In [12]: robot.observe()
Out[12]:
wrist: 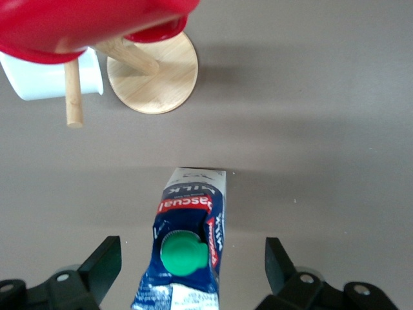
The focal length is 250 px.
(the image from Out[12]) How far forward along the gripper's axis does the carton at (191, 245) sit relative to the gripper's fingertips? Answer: 2.0 centimetres
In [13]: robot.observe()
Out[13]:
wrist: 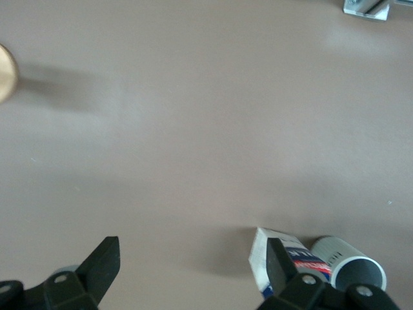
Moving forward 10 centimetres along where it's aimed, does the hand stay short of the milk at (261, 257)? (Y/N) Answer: Y
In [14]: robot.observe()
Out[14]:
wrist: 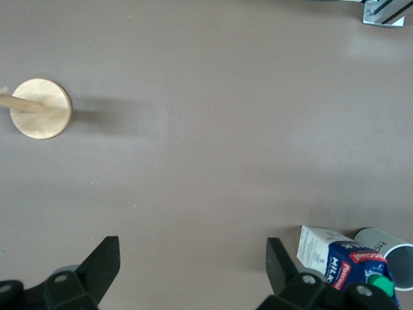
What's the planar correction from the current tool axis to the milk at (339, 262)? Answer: right by 21.5 centimetres and down by 12.1 centimetres
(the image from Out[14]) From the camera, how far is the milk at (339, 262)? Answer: 38.9 centimetres
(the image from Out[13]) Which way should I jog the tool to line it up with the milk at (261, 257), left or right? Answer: right
